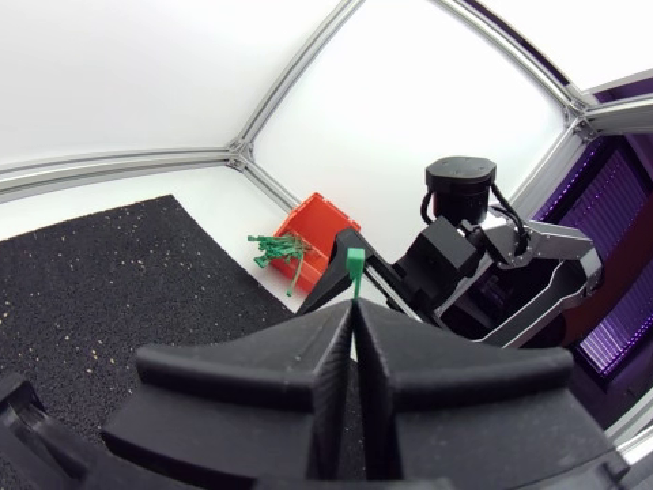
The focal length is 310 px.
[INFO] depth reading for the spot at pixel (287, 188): 89.1 centimetres
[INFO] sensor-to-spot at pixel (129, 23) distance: 30.0 centimetres
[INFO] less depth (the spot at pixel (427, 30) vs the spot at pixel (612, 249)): The spot at pixel (427, 30)
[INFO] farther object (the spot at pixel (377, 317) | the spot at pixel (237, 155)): The spot at pixel (237, 155)
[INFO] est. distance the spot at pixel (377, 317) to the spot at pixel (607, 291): 250.8 centimetres
